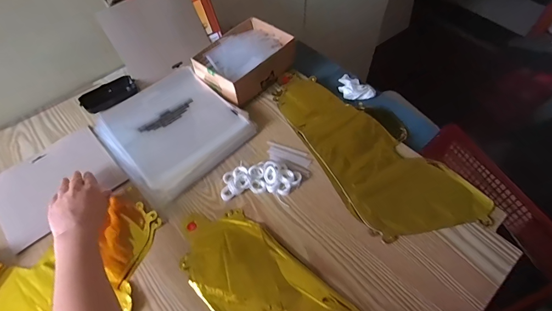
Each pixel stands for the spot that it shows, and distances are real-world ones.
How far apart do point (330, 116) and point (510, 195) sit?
0.66 metres

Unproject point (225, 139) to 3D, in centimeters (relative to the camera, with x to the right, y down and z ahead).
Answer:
(-9.4, -2.9, 58.4)

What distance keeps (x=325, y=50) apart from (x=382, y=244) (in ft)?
4.69

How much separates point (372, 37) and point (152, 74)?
1232 mm

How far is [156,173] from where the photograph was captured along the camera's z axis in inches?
21.36

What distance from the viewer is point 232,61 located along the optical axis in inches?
24.97

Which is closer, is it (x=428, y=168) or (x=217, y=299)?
(x=217, y=299)

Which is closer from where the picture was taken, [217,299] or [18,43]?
[217,299]

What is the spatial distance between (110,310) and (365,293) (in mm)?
327

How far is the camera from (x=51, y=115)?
65.1cm

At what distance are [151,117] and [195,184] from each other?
0.17m

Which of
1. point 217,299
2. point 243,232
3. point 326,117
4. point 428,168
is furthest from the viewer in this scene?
point 326,117

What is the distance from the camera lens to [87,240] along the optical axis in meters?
0.40

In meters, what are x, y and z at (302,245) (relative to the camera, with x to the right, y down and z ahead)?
(0.040, 0.139, 0.490)

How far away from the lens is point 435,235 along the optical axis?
49.7 cm

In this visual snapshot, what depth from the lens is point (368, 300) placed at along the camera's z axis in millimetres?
445

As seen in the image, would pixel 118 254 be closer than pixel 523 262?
Yes

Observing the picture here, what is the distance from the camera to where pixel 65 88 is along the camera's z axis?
0.74 metres

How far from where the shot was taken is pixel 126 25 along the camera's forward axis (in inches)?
24.75

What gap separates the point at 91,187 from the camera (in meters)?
0.48

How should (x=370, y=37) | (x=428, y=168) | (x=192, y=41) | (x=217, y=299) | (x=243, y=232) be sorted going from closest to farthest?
(x=217, y=299) → (x=243, y=232) → (x=428, y=168) → (x=192, y=41) → (x=370, y=37)

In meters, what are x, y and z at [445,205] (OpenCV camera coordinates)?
(0.280, 0.082, 0.522)

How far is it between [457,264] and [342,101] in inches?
14.41
